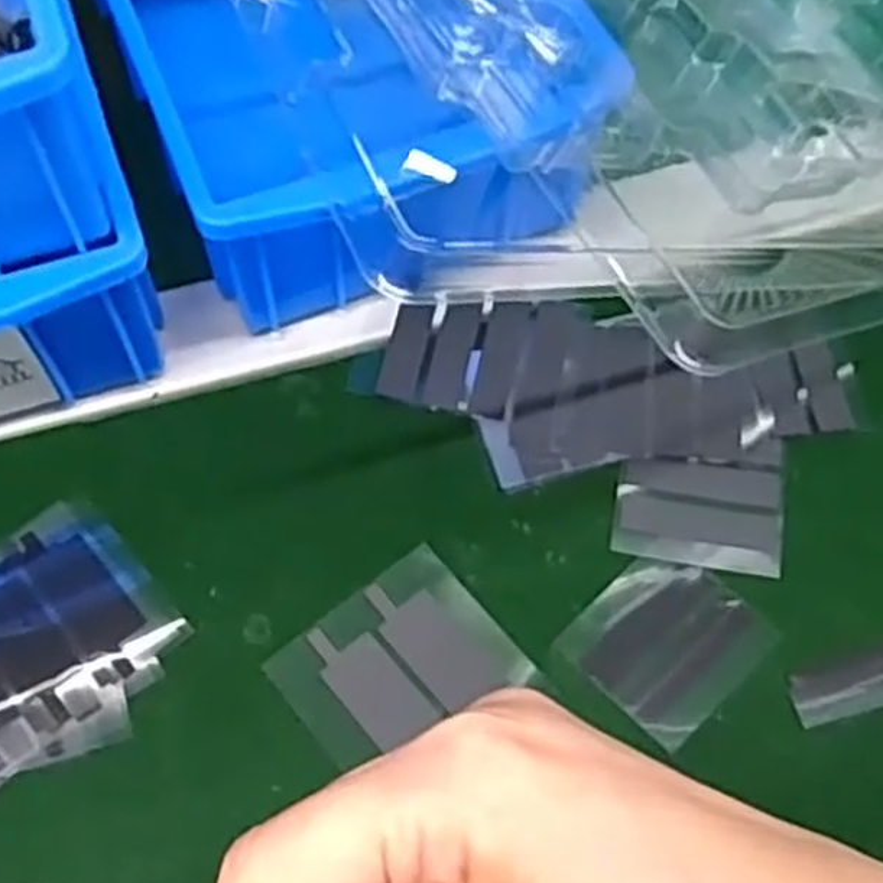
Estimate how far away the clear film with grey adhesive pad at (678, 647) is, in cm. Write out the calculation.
Opposite edges: (725, 582), (611, 704)
Actual span: about 4.8 cm
Span in the image = sqrt((725 - 611)^2 + (704 - 582)^2) = 167 px
Focal length: about 1060 px
Depth = focal length * actual span / span in the image = 1060 * 4.8 / 167 = 30.5 cm
